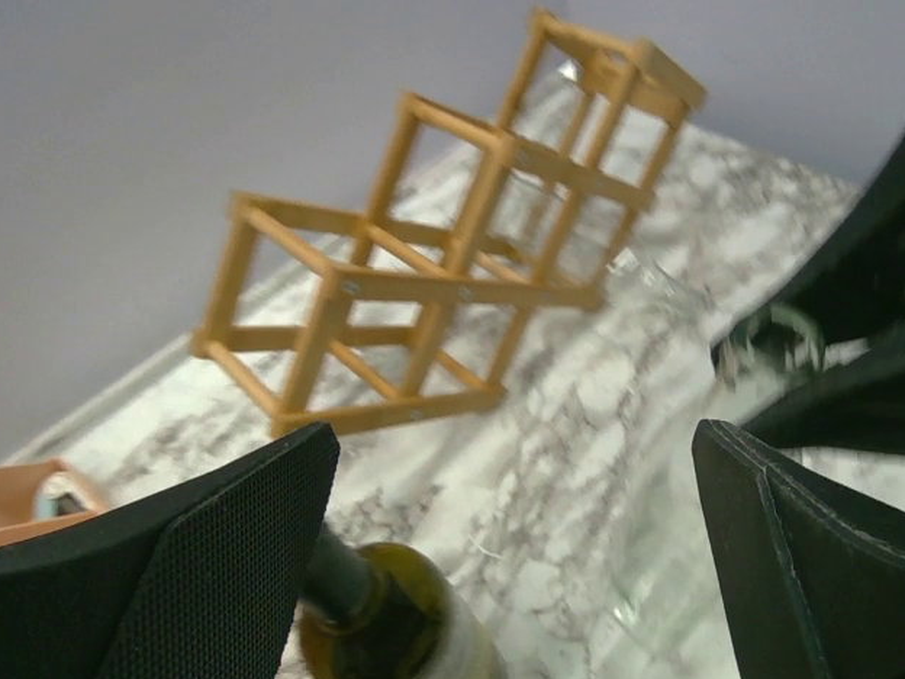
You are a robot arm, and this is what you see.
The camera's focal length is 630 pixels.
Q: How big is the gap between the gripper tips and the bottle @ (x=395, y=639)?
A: 17.5 cm
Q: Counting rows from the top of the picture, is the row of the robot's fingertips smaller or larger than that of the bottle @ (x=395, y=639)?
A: smaller
